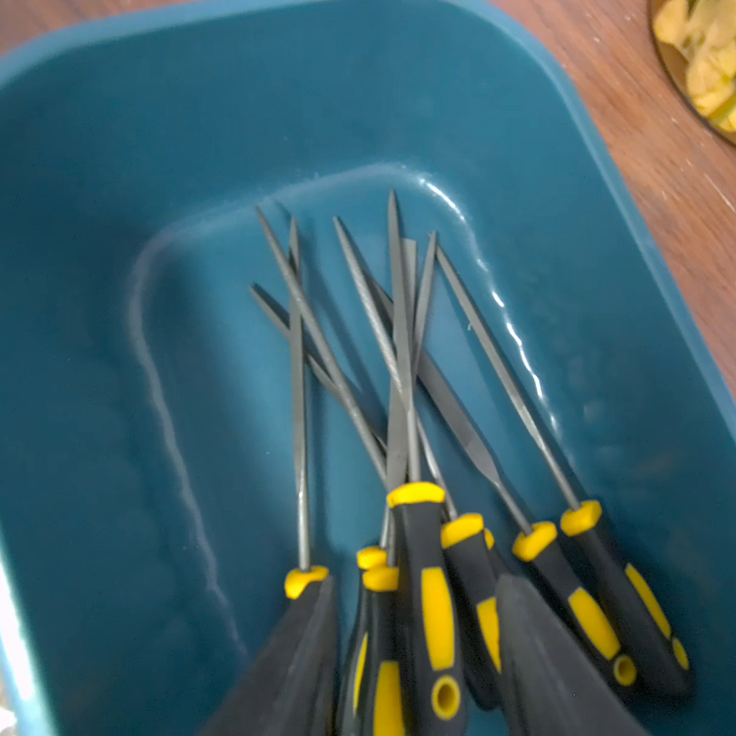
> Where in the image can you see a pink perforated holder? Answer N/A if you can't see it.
N/A
